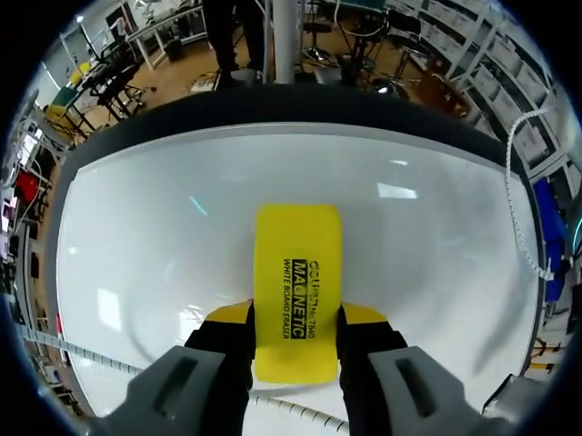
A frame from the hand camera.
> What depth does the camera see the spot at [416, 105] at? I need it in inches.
It's about 7.0 in away.
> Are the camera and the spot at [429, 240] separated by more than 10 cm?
Yes.
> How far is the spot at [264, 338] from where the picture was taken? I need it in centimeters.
Estimated at 8.6 cm.
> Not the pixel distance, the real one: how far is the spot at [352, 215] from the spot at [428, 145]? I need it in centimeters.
It's about 13.2 cm.
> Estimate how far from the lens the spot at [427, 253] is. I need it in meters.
Maybe 0.130 m.
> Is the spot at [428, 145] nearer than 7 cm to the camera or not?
No.
